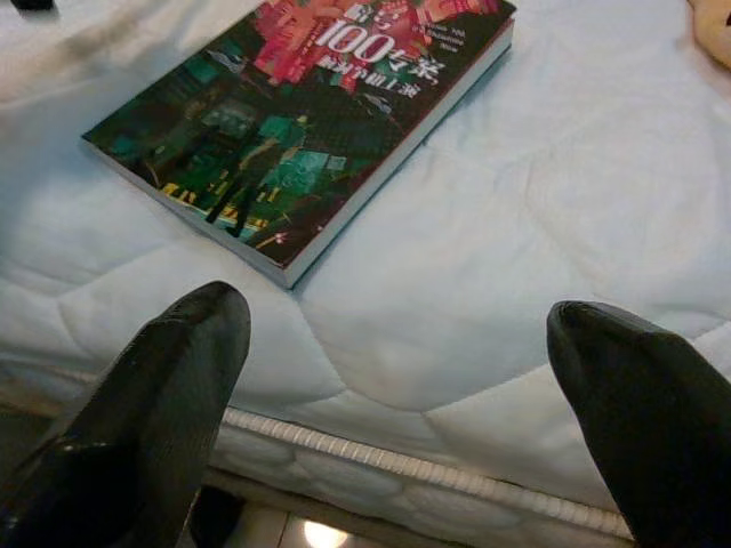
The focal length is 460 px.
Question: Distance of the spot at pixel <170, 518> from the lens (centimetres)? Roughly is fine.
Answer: 7 centimetres

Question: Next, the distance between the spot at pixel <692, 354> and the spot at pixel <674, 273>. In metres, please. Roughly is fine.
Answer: 0.14 metres

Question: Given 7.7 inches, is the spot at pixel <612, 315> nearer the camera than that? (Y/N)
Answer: Y

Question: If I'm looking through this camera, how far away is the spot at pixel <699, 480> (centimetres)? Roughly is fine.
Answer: 6 centimetres

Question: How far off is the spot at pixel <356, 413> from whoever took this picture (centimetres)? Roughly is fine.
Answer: 21 centimetres

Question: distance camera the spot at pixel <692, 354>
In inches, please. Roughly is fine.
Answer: 3 inches

